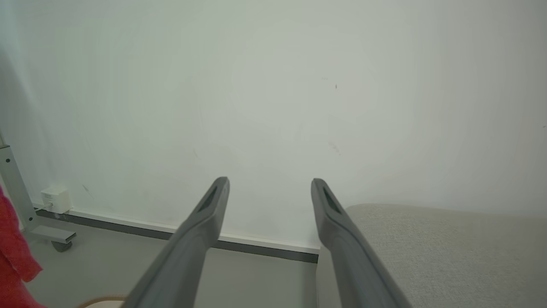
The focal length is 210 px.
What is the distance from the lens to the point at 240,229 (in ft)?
2.476

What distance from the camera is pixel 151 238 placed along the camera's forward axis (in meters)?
0.817

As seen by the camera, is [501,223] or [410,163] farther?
[410,163]

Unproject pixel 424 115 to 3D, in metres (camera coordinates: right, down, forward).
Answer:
(0.392, -0.141, 0.532)

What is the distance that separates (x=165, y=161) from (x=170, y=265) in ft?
2.334

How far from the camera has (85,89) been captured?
638 mm

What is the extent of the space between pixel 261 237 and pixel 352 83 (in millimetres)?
570

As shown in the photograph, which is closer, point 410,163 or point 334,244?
point 334,244

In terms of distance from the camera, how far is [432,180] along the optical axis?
0.591 metres

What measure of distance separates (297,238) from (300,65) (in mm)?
545

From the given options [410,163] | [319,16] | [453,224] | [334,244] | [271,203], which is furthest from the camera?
[271,203]

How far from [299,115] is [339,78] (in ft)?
0.449

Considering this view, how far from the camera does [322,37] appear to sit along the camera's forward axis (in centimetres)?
50.4

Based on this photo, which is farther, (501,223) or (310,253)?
(310,253)

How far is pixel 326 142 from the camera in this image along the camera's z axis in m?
0.595

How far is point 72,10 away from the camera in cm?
55.5

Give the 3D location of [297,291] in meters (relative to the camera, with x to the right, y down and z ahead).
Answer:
(0.074, 0.380, 0.645)

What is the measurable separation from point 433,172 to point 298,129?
402 mm

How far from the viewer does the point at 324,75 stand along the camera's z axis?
0.533m

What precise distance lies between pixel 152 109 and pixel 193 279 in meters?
0.694

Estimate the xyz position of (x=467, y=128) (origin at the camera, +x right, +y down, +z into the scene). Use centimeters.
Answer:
(50.9, -10.8, 52.7)

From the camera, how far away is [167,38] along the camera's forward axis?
55.3cm

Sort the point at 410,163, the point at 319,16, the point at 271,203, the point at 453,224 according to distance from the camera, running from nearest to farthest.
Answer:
1. the point at 453,224
2. the point at 319,16
3. the point at 410,163
4. the point at 271,203
